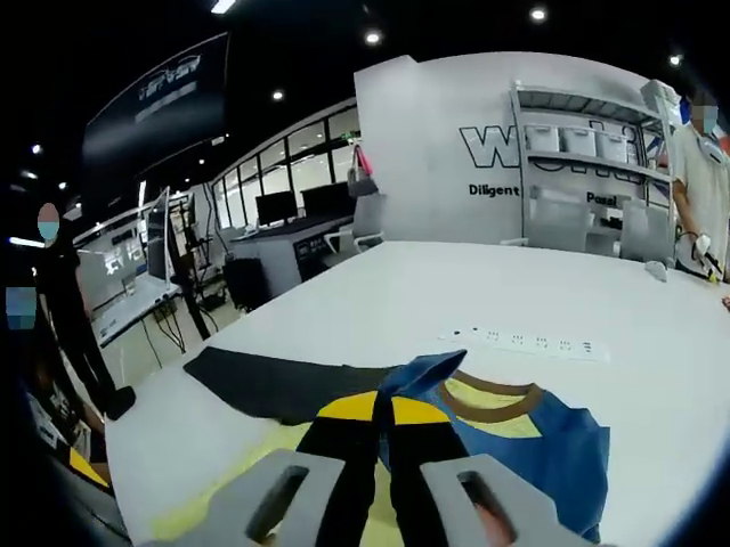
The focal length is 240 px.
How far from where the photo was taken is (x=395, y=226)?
8.913 ft

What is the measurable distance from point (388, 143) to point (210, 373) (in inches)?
104.87

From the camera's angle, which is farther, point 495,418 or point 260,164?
point 260,164

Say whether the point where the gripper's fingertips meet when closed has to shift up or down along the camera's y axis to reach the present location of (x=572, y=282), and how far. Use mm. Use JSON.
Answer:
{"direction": "up", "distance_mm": 65}

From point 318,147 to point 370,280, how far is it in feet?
12.159

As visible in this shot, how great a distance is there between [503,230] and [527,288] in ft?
6.773

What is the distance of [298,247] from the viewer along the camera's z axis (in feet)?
6.757

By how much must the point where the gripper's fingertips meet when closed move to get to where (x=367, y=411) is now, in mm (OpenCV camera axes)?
(-16, -4, -40)

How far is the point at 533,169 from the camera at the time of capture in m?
1.802

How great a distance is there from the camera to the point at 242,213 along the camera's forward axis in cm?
484.2

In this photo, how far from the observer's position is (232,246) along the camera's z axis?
2.449 metres

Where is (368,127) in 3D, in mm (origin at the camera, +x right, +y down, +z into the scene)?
(-114, -1797, 2301)

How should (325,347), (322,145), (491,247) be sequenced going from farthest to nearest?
(322,145)
(491,247)
(325,347)

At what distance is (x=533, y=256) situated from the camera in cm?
65.8

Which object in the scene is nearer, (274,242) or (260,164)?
(274,242)

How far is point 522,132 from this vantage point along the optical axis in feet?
4.167

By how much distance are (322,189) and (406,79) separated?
2031mm

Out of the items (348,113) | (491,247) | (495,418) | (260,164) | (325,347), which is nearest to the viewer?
(495,418)

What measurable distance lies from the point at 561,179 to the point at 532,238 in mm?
965

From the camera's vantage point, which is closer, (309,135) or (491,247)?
(491,247)

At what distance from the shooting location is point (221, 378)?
12.43 inches

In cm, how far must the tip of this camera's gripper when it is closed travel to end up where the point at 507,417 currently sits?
17.0

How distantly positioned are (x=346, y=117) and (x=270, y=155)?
6.218ft

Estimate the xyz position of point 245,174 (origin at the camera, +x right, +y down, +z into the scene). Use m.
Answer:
(-2.998, -2.498, 4.409)

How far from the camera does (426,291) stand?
0.537 meters

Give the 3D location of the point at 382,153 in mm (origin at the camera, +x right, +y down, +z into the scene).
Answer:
(40, -1472, 2391)

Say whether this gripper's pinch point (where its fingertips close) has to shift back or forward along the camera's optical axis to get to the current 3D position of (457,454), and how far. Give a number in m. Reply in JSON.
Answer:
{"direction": "back", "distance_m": 0.065}
